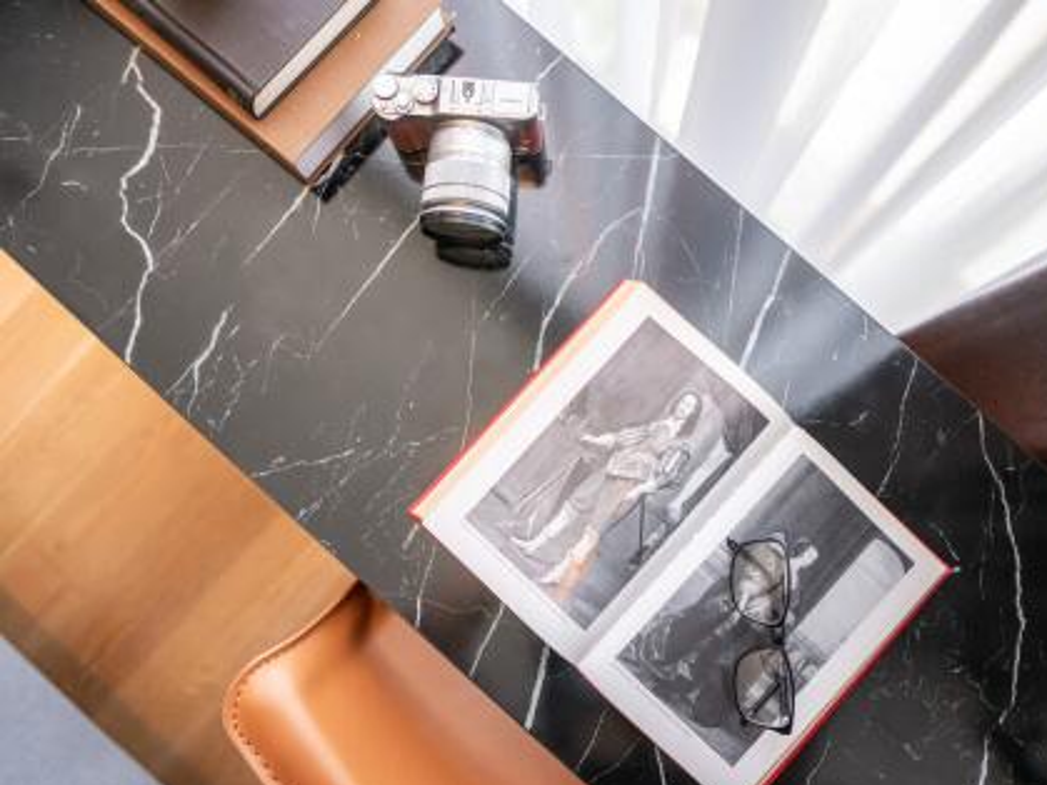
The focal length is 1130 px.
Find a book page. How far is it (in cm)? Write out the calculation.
Location: (713, 631)
Edge pixels: (653, 736), (878, 501)
Apparent size = √((878 - 653)² + (736 - 501)²) = 325 px
Actual size ≈ 22.9 cm
Depth = focal length · actual size / apparent size = 1130 · 22.9 / 325 = 79.6 cm
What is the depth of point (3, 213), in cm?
81.3
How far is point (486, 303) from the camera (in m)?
0.818
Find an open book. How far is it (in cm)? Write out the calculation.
Location: (670, 528)
Edge pixels: (521, 393), (840, 693)
Apparent size = √((840 - 521)² + (693 - 393)²) = 438 px
Actual size ≈ 30.9 cm
Depth = focal length · actual size / apparent size = 1130 · 30.9 / 438 = 79.7 cm
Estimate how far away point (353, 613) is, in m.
0.926
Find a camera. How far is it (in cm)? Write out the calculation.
Location: (466, 156)
Edge pixels: (441, 78), (501, 263)
Apparent size = √((501 - 441)² + (263 - 78)²) = 194 px
Actual size ≈ 13.3 cm
Depth = focal length · actual size / apparent size = 1130 · 13.3 / 194 = 77.5 cm
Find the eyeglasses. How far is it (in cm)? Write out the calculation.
Location: (763, 611)
Edge pixels: (758, 541), (768, 728)
Apparent size = √((768 - 758)² + (728 - 541)²) = 187 px
Actual size ≈ 13.1 cm
Depth = focal length · actual size / apparent size = 1130 · 13.1 / 187 = 79.2 cm
